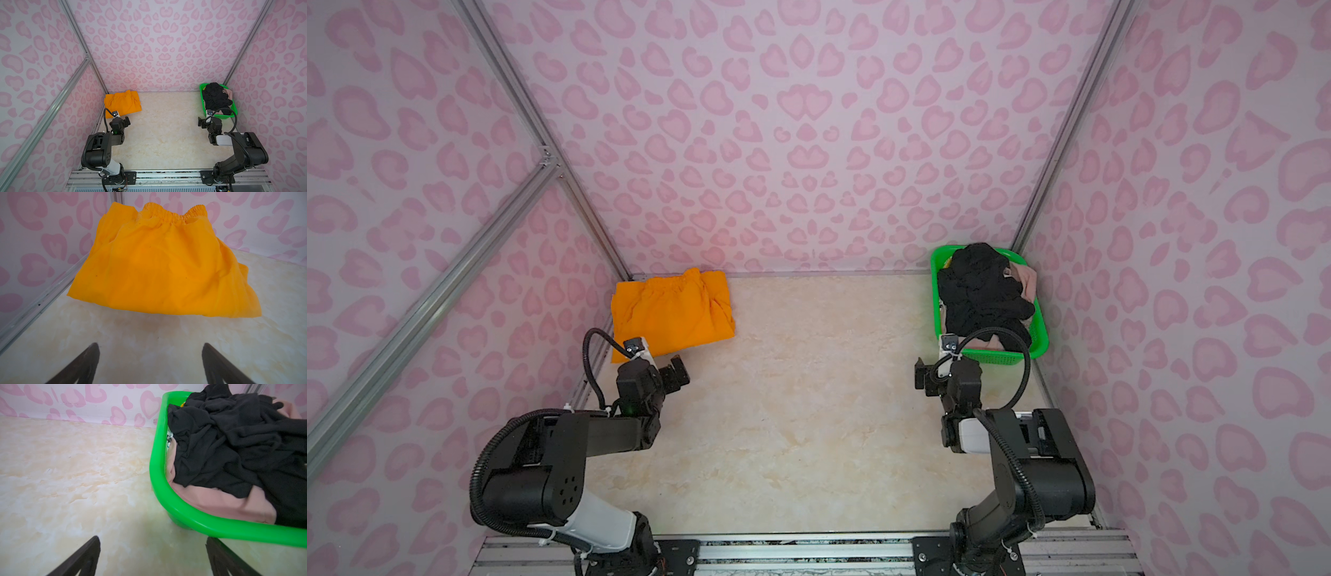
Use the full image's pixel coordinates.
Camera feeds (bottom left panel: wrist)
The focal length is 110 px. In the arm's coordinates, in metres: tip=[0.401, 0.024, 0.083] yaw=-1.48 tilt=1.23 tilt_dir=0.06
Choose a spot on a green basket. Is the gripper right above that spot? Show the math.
Green basket: pixel (159, 483)
Going straight down, the gripper lands at: (147, 557)
Gap right in the picture ≈ 0.005 m
Gap up in the picture ≈ 0.038 m
Picture right, in the arm's axes = (cos(yaw), sin(yaw)) = (cos(-1.48), sin(-1.48)) = (0.091, -0.996)
Picture up, in the arm's axes = (-sin(yaw), cos(yaw)) = (0.996, 0.091)
Move = gap right × picture right + gap up × picture up = 0.005 × (0.091, -0.996) + 0.038 × (0.996, 0.091) = (0.038, -0.002) m
New position = tip + move = (0.401, 0.024) + (0.038, -0.002) = (0.439, 0.022) m
Distance to move = √(0.038² + (-0.002)²) = 0.038 m
Lined up (within 0.02 m)? 0.038 ≥ 0.02, so no
